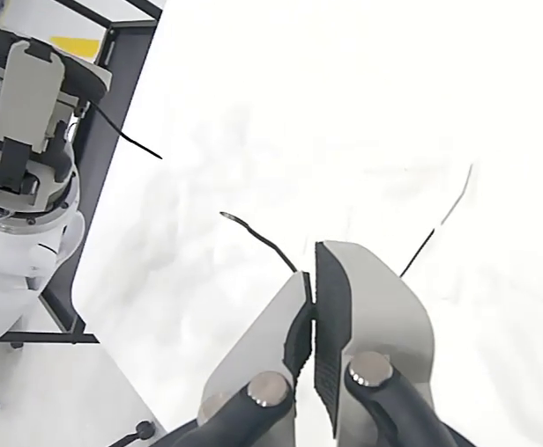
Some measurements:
ok so the spot at pixel x=241, y=60 and the spot at pixel x=211, y=435, which one is further away from the camera in this shot
Format: JSON
=> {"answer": "spot at pixel x=241, y=60"}
depth from camera for the spot at pixel x=512, y=44
In metres, please. Format: JSON
=> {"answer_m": 0.254}
How far is the spot at pixel x=40, y=396 from where the picture was taken (metres)? Format: JSON
=> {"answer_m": 1.851}
In this picture, how far from the camera is the spot at pixel x=173, y=320 (metres)? Format: JSON
=> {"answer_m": 0.449}
By what amount is the spot at pixel x=205, y=151 deeper than the spot at pixel x=293, y=197 (metres)? Format: JSON
=> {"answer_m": 0.101}
Distance between the spot at pixel x=512, y=44 and the spot at pixel x=173, y=320 please
In metres, please. Format: JSON
=> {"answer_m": 0.384}
Give an estimate of the distance between the spot at pixel x=40, y=396 and the spot at pixel x=211, y=435. In metres, please. Format: JSON
=> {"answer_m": 2.128}
